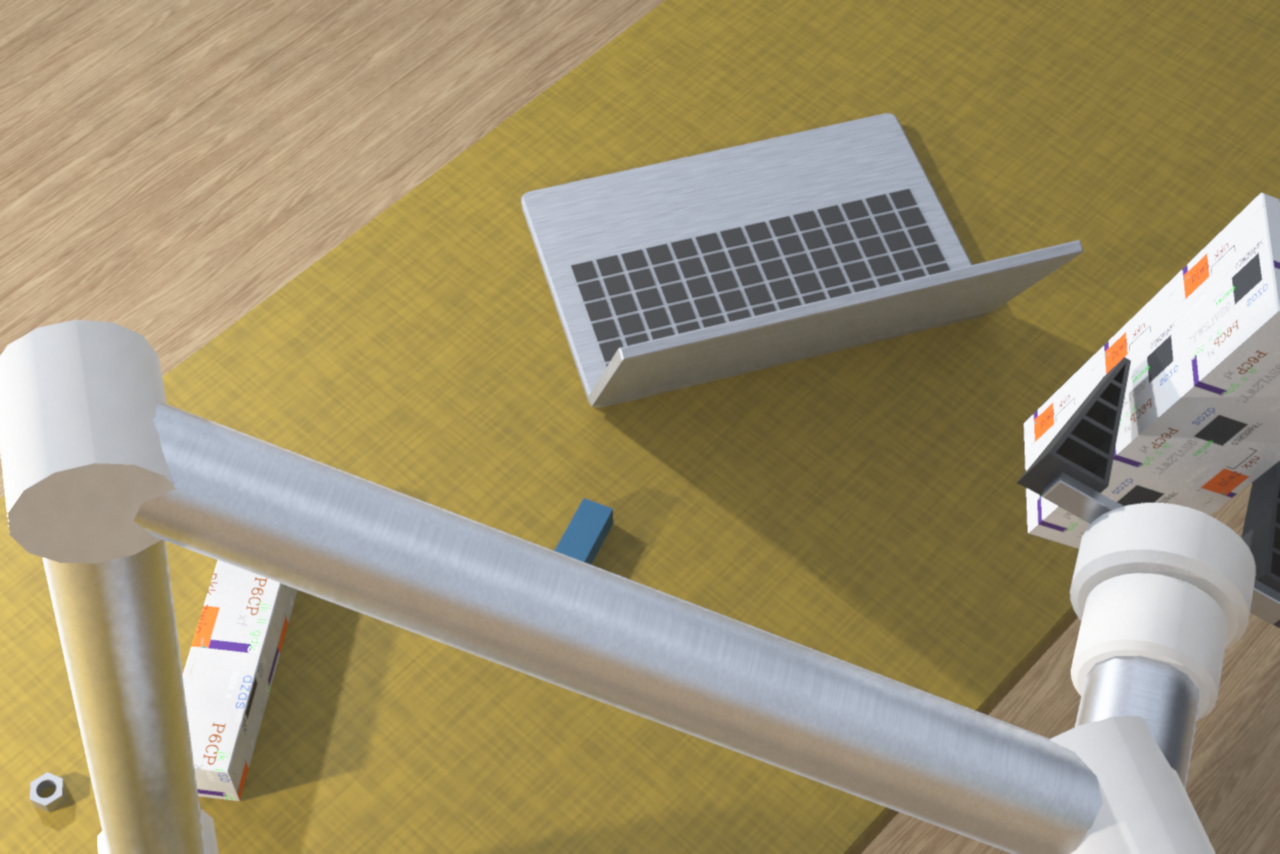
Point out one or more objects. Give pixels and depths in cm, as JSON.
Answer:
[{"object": "laptop", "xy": [759, 259], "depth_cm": 142.3}]

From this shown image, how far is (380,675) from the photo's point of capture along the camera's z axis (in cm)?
124.1

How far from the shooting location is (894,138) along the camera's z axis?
149.4cm

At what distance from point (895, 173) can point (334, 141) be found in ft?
3.707

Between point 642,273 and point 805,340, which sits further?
point 642,273

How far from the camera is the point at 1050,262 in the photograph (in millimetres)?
1228

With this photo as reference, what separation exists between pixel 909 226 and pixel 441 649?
47.7 cm

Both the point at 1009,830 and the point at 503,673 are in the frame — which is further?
the point at 503,673

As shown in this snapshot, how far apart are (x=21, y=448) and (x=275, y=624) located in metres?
0.541

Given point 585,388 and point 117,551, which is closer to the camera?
point 117,551

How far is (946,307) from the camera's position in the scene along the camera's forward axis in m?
1.315

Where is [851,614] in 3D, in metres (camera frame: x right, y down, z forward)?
(0.137, 0.122, 1.263)

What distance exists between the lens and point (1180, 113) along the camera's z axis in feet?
4.999

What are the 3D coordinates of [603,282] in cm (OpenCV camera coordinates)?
(-2.6, -10.5, 141.3)

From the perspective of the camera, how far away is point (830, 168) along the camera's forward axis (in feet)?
4.845

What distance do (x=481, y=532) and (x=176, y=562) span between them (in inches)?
23.65

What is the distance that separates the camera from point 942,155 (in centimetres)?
150.0

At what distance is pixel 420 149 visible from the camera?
7.948 feet
